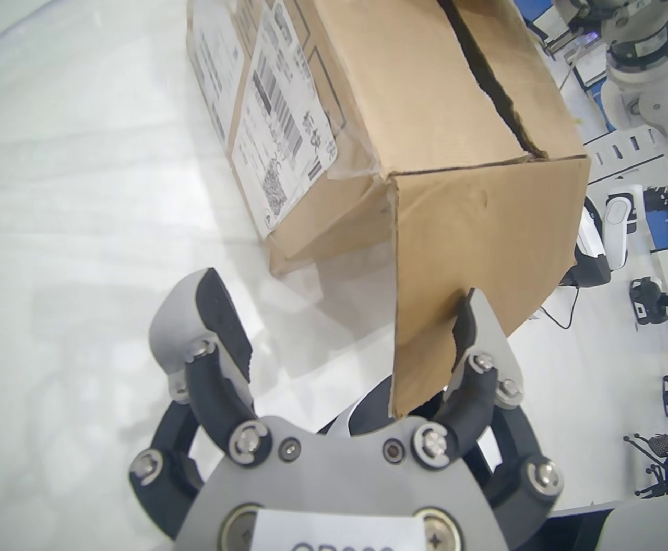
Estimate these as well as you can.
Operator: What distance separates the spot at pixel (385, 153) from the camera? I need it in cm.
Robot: 8.2 cm
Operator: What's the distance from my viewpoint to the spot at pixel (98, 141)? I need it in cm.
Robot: 16.9 cm
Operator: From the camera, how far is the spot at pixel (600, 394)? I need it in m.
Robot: 1.943 m
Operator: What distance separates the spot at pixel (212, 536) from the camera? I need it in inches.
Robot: 1.8 in
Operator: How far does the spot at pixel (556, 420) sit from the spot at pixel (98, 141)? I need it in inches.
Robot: 95.7 in
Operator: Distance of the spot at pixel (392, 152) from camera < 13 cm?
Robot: yes
